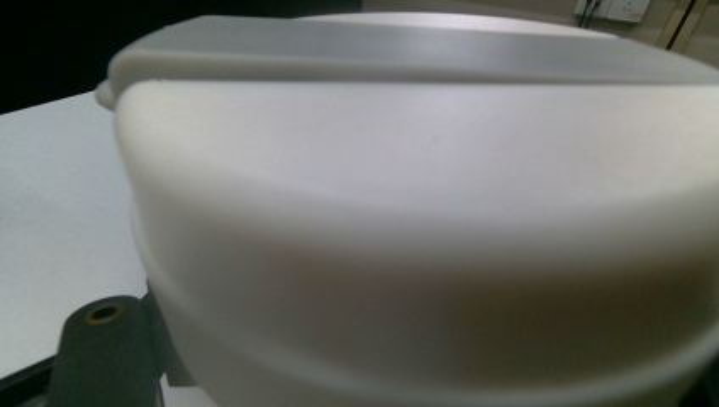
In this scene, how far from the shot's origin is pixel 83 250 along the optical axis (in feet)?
0.63

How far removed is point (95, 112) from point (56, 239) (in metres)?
0.18

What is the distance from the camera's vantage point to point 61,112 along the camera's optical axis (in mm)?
322

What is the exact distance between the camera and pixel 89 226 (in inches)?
8.15

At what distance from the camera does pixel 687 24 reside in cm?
96.8

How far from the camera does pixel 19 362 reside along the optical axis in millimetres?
144

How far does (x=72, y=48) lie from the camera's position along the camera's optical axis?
0.66 metres

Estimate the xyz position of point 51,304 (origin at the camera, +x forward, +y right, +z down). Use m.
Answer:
(0.165, -0.139, 0.046)

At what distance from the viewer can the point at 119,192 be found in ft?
0.77

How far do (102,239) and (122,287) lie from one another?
0.04m

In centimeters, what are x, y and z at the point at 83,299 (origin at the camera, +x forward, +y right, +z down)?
(16.8, -12.6, 4.4)

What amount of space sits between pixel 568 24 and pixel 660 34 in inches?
9.07

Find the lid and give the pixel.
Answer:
[407, 211]

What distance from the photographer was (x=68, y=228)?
0.21 m
